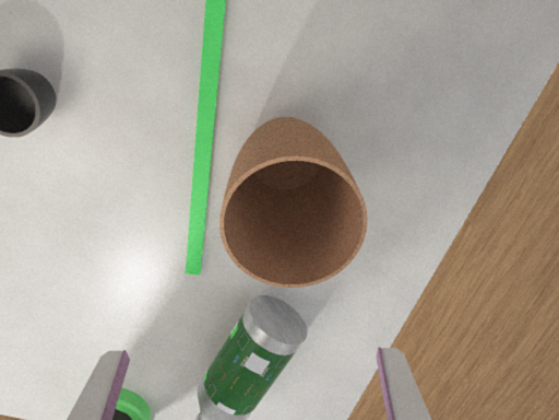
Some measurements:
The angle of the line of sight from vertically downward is 26°.
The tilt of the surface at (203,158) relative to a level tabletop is 0°.
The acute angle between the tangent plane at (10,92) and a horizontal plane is 0°.
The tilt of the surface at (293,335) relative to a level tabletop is 90°.
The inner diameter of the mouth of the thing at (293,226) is 3.5 inches.
